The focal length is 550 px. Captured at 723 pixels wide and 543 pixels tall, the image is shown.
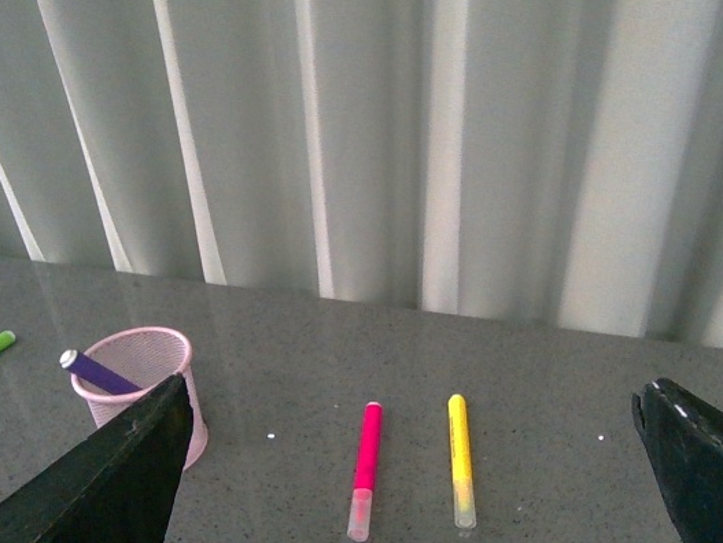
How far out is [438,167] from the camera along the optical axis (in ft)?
1.917

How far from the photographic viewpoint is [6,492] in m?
0.448

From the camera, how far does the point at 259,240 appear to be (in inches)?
28.15

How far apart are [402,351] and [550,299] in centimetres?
19.9

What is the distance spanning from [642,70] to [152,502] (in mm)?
541

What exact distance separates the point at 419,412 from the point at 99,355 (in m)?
0.288

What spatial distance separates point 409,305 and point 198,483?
358 millimetres

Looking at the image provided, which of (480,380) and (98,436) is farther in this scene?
(480,380)

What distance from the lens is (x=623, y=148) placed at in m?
0.528

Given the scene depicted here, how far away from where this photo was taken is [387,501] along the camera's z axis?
1.409ft

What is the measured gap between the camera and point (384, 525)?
410mm

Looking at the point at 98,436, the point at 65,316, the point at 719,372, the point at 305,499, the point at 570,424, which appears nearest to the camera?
the point at 98,436

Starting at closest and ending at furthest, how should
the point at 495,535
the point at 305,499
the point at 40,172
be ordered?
the point at 495,535
the point at 305,499
the point at 40,172

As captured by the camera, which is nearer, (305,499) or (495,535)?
(495,535)

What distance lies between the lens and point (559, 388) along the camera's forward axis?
538mm

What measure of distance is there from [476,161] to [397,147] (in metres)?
0.102

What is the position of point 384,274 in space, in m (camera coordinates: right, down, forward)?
(0.029, 0.004, 0.696)

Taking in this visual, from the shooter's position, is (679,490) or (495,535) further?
(495,535)

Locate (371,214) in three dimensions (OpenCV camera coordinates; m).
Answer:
(0.011, -0.067, 0.648)

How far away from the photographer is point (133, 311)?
684 millimetres

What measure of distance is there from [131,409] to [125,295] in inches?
27.05

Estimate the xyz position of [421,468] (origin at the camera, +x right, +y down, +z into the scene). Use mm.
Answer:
(50, 165, 457)

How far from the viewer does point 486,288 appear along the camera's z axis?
642 millimetres
